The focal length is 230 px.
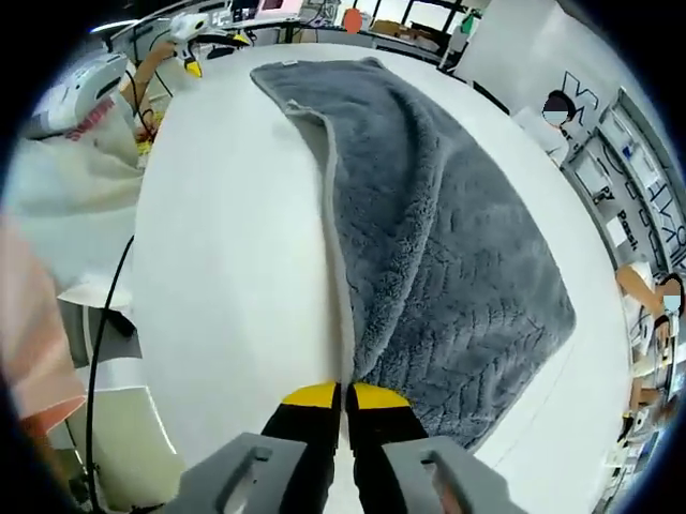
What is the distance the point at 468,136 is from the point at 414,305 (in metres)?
0.34

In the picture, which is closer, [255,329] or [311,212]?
[255,329]

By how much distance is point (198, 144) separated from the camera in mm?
189

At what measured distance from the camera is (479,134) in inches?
13.38

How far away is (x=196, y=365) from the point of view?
0.371ft

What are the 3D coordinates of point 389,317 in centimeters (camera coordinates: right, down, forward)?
(2.8, 2.7, 13.6)

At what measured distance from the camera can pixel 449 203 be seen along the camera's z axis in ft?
0.63

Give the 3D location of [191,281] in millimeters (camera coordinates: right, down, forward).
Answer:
(-109, 5, 134)

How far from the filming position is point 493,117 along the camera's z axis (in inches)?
18.72

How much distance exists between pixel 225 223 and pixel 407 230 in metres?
0.14

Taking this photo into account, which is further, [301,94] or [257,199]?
[301,94]

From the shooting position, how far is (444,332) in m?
0.14

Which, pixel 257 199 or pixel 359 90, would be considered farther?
pixel 359 90

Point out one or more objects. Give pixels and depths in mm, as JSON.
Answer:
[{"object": "white table", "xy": [236, 246], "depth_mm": 150}, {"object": "grey towel", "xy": [429, 246], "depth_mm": 171}]

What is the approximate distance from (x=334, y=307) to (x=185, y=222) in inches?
5.57

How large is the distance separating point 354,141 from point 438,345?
21.0 centimetres

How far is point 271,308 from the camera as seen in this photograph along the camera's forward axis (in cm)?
13.9

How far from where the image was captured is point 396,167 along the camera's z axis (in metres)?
0.20
